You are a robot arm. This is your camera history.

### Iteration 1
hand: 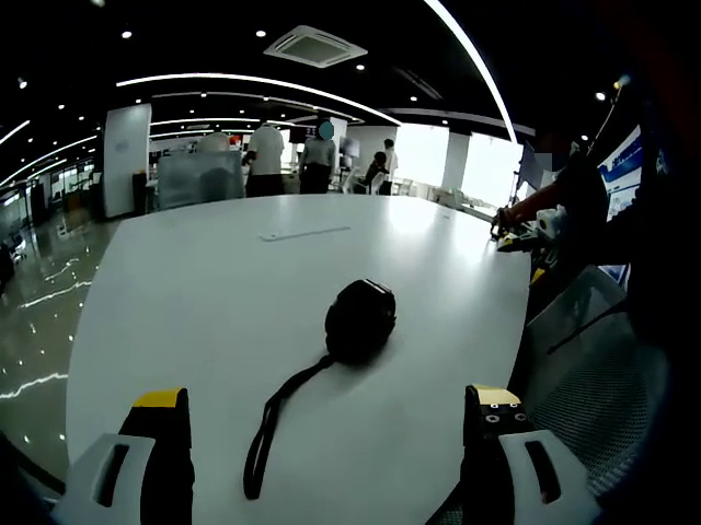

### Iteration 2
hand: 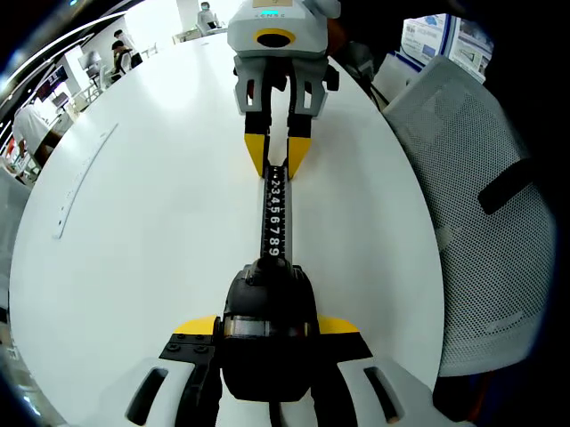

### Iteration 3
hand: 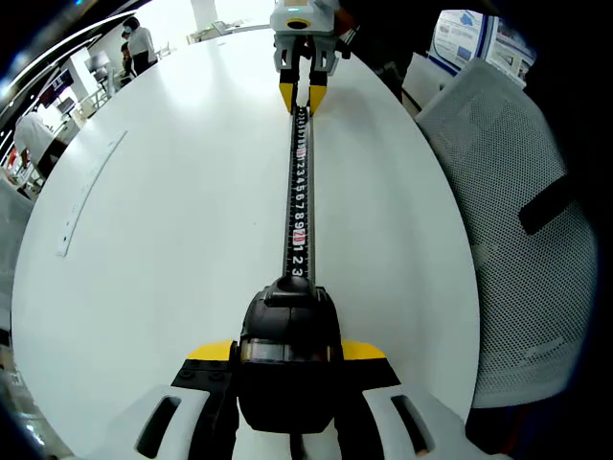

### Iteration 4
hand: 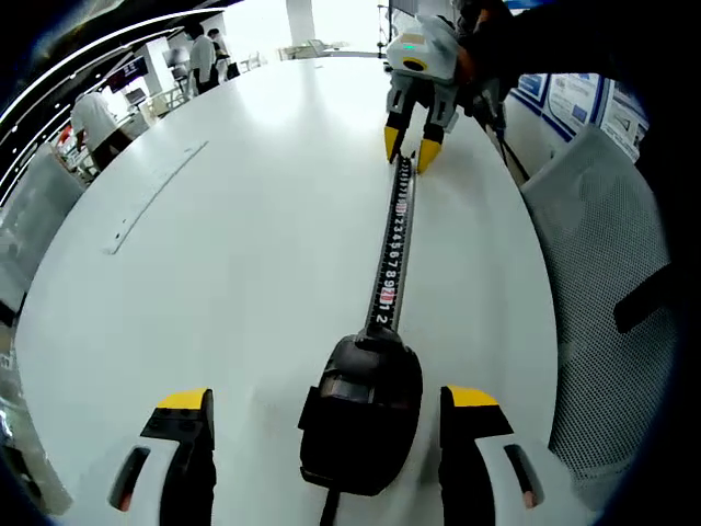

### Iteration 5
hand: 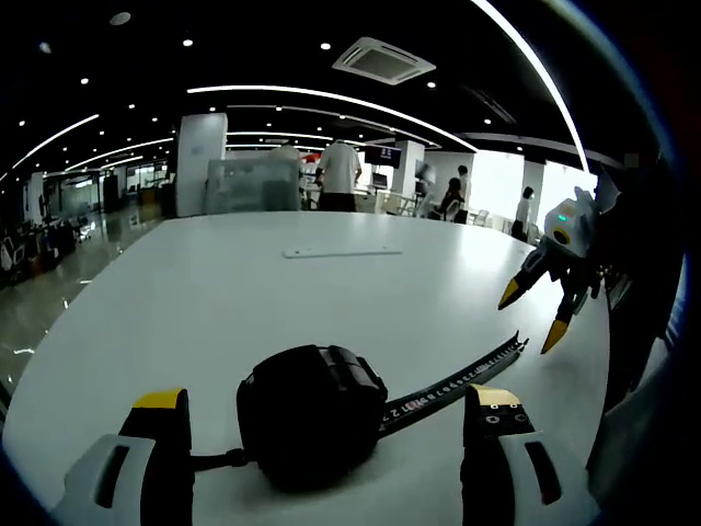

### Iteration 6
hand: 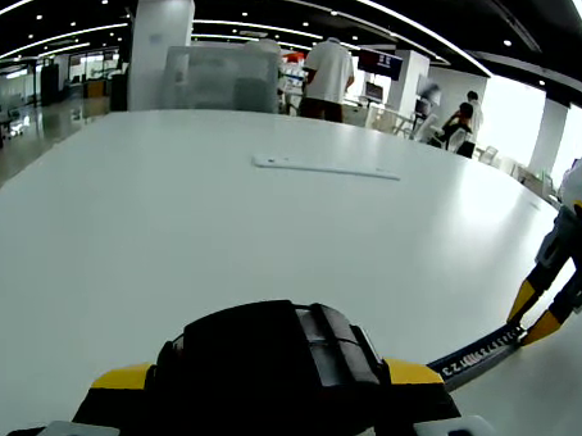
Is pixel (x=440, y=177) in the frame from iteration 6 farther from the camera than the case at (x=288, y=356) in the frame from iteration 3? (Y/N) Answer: Y
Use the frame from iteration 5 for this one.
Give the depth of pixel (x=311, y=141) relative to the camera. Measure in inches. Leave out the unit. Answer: 213.2
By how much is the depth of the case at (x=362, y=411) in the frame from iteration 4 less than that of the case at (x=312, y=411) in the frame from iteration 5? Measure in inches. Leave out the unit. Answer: 1.0
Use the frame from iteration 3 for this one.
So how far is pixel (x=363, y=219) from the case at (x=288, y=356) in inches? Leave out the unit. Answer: 5.8
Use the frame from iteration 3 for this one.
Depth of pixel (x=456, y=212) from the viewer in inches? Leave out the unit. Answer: 7.4
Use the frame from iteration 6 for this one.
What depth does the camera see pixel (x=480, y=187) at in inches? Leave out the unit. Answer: 26.6
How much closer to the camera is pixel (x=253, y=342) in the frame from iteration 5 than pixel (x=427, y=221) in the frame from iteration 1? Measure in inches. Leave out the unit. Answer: 32.8
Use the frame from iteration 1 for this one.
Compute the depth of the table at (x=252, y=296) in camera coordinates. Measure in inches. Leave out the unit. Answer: 13.8
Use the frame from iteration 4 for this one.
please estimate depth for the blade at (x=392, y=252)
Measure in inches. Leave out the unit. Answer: 7.9
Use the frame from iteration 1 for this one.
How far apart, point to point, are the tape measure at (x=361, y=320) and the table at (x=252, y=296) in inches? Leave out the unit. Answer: 7.8
